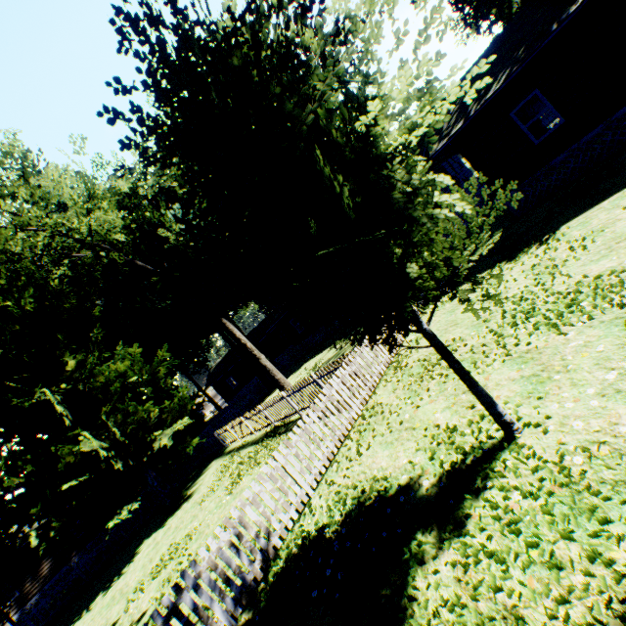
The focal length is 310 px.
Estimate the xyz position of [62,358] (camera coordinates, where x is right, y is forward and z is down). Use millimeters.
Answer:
(-12324, 15375, 2234)

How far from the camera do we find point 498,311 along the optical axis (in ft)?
25.3

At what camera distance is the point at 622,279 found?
5.25 m

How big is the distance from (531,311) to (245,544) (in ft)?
23.8

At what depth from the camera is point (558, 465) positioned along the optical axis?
11.1 feet

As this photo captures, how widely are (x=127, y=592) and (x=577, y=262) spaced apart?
17290 mm

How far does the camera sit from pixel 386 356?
34.1 ft

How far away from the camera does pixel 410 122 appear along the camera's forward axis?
7.96 feet

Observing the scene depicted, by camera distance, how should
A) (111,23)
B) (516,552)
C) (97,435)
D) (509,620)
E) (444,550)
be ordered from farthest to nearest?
1. (97,435)
2. (444,550)
3. (516,552)
4. (509,620)
5. (111,23)

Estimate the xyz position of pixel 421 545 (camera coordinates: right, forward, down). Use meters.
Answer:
(1.37, 3.95, 2.93)

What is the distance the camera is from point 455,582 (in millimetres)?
3320

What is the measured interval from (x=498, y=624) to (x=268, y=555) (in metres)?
4.83

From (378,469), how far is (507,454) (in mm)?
2572

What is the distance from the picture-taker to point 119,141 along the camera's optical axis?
2.54 meters

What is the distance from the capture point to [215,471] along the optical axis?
17.1 meters

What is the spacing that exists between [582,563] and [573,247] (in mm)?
7221

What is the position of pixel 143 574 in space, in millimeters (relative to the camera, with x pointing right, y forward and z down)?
(-6294, 11609, 9705)

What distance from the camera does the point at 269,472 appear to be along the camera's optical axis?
22.0 feet

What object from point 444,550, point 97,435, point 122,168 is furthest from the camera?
point 97,435

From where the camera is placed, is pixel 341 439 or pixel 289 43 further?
pixel 341 439

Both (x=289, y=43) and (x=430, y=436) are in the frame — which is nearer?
(x=289, y=43)

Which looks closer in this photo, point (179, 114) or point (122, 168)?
point (179, 114)

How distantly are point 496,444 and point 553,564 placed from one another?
1742 mm
